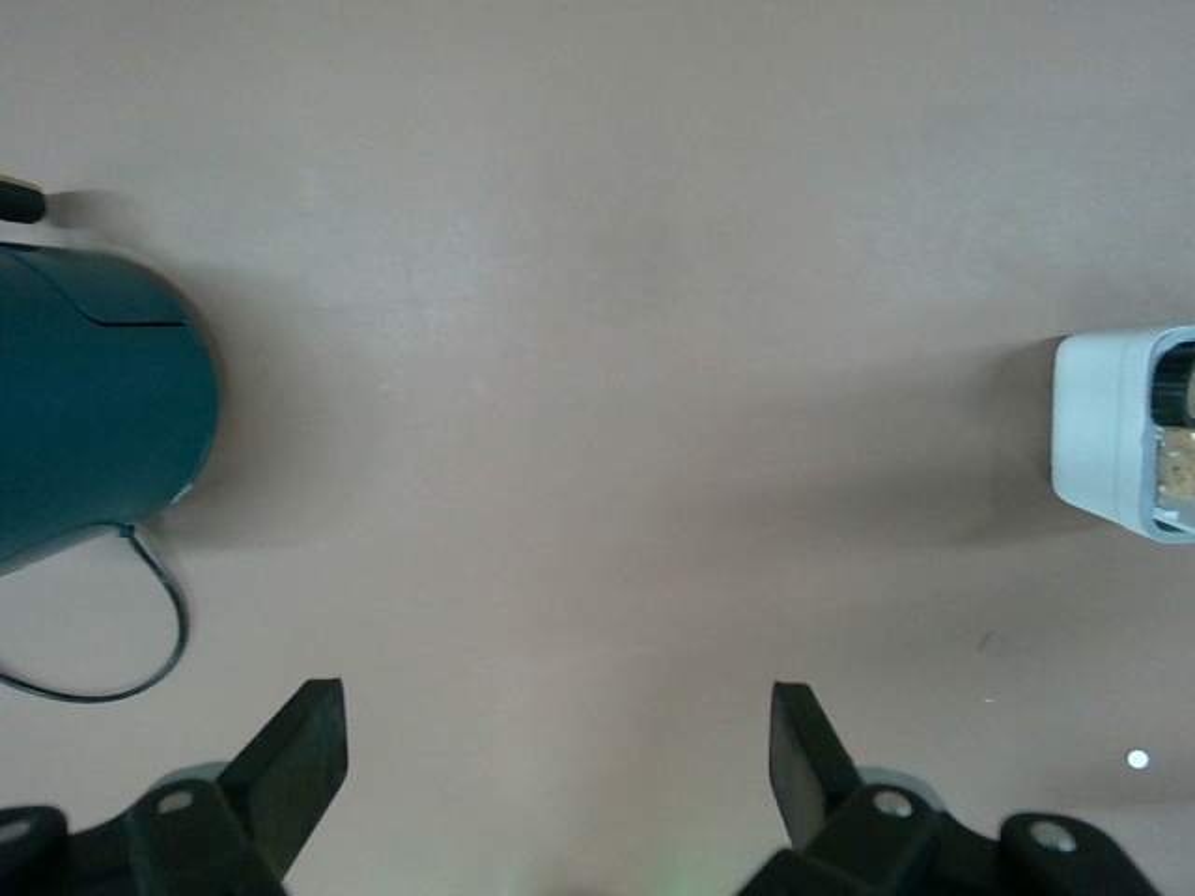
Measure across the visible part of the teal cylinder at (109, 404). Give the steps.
Actual size ≈ 20.8 cm
Edge pixels: (109, 256), (109, 527)
Size in the image = 527 − 256 = 271 px
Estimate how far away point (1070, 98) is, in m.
0.563
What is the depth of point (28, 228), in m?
0.585
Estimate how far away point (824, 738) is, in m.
0.125
